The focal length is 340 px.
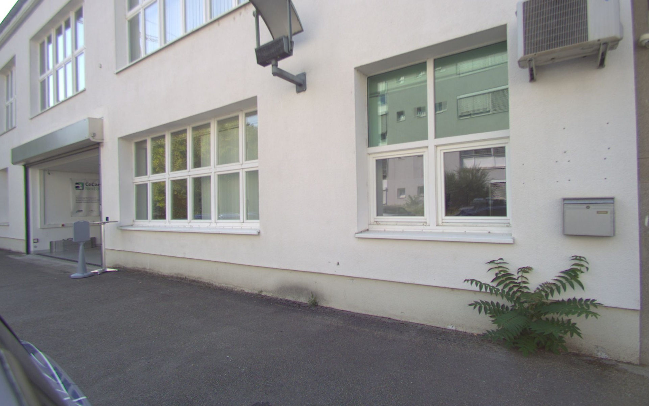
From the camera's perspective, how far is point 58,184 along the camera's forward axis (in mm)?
13091

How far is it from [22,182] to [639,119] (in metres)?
16.6

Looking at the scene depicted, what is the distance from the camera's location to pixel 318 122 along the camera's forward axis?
463 cm

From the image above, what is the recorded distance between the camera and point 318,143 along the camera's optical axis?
463cm

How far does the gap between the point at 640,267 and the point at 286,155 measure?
3.99m

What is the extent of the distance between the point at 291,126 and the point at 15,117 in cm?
1380

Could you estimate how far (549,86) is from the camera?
3109 mm

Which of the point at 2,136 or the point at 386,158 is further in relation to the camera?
the point at 2,136

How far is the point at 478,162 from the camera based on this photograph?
151 inches

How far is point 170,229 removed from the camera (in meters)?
7.25

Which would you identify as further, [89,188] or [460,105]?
[89,188]

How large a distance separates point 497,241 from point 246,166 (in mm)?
4093

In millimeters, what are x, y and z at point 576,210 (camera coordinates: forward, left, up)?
(2931, -2231, -78)

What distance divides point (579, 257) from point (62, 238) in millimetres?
15938

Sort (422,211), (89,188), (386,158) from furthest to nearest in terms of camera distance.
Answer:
1. (89,188)
2. (386,158)
3. (422,211)

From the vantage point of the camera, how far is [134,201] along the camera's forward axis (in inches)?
329

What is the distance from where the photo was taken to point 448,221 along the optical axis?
3.99 metres

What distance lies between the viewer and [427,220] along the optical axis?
413 cm

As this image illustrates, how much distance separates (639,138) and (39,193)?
1632 cm

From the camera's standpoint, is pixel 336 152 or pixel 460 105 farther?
pixel 336 152

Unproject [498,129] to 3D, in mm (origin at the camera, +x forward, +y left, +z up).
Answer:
(3636, -1934, 764)

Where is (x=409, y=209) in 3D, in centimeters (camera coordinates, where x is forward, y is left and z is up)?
(430, -115, -10)

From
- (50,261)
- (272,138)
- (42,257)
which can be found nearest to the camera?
(272,138)
